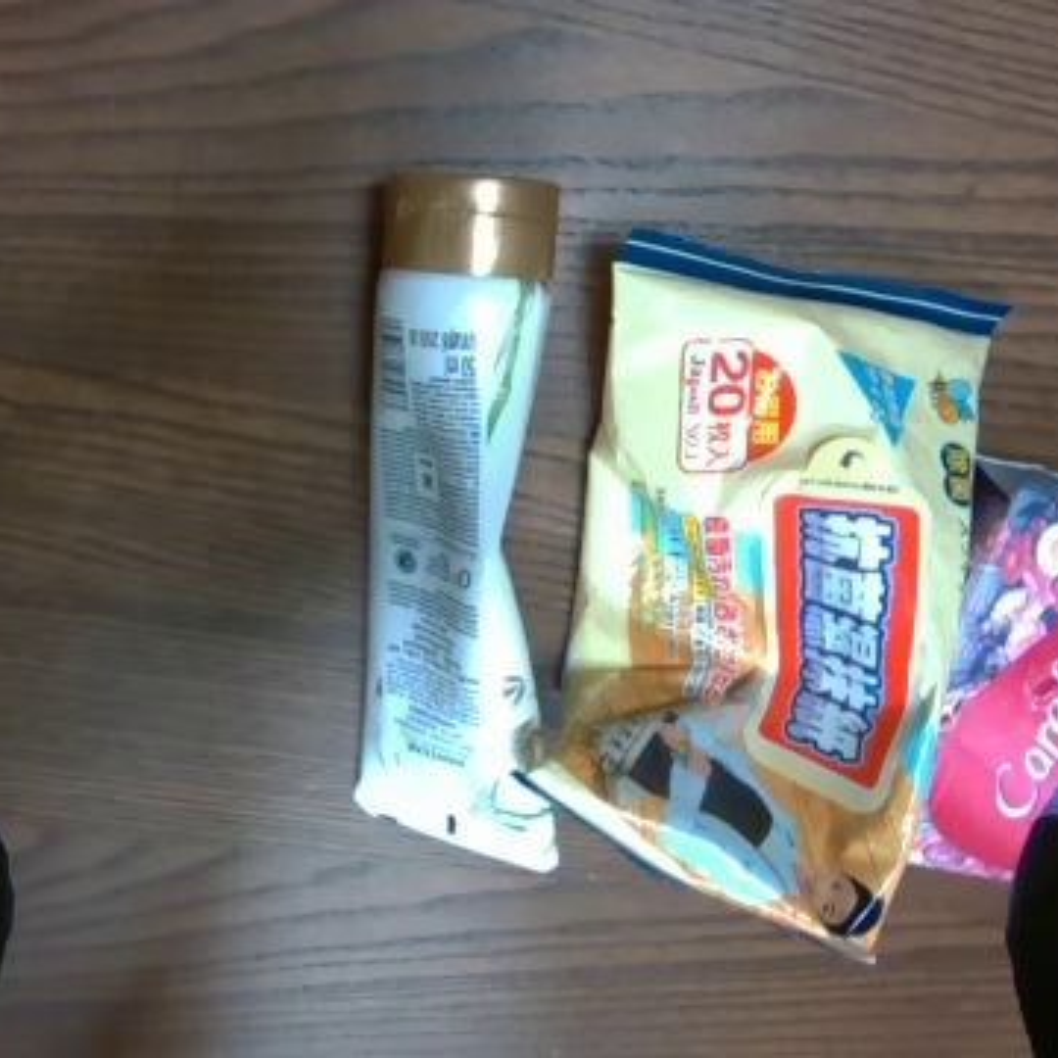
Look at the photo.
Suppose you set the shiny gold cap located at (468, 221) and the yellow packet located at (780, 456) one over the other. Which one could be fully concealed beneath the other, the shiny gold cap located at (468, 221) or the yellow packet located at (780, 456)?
the shiny gold cap
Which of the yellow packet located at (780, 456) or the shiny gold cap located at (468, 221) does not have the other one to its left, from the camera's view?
the shiny gold cap
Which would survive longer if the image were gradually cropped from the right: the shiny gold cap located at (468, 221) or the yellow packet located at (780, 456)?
the shiny gold cap
